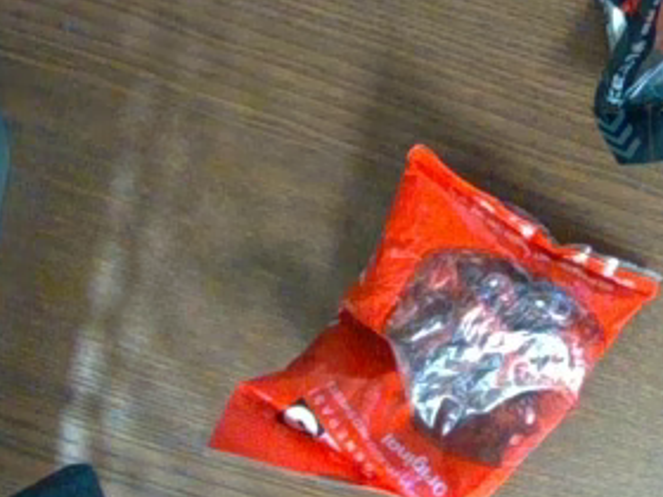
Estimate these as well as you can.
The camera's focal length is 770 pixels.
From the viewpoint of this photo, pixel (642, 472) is 30 cm away.
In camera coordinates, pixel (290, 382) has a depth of 29 cm.
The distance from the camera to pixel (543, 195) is 30 cm.
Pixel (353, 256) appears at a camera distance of 32 cm.
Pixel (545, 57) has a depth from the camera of 29 cm.
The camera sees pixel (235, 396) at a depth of 28 cm.
